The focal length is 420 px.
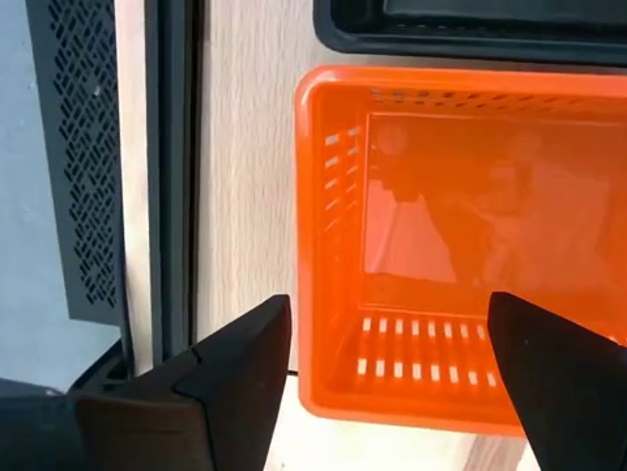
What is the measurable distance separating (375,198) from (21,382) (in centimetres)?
185.2

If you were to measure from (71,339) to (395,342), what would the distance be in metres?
1.57

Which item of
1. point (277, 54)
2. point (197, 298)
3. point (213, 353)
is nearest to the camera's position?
point (213, 353)

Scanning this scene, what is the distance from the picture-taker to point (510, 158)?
178mm

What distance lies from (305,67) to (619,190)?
146mm

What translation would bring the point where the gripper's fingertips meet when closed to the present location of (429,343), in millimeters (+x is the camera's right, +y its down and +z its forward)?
(34, 30, 83)

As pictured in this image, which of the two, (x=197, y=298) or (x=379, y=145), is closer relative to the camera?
(x=379, y=145)

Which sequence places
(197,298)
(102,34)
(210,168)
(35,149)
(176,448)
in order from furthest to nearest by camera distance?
(35,149)
(102,34)
(197,298)
(210,168)
(176,448)

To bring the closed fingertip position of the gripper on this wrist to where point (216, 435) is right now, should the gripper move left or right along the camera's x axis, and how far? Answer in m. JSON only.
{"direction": "left", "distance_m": 0.034}

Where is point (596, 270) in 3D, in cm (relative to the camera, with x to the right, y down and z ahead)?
(13.2, 1.6, 18.6)

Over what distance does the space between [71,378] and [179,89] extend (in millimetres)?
1660

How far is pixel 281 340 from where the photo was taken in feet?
0.31

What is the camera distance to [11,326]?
1514 millimetres

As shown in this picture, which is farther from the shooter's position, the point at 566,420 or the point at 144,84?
the point at 144,84

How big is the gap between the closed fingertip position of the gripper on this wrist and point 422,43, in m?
0.10

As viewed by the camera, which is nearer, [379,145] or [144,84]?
[379,145]

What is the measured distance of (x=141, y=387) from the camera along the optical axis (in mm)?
63

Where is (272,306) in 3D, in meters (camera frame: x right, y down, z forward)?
(-0.009, 0.016, 0.099)

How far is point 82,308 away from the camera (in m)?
0.65

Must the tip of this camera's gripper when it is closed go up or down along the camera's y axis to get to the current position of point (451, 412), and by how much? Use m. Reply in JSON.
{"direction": "down", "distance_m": 0.047}

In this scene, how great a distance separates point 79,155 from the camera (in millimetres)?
562

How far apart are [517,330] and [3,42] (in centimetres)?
146.1

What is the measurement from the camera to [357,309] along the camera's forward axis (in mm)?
209

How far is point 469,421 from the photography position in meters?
0.15

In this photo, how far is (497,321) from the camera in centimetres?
9.8

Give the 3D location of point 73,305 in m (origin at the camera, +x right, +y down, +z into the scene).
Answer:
(-0.350, 0.103, 0.649)

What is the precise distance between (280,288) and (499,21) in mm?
150
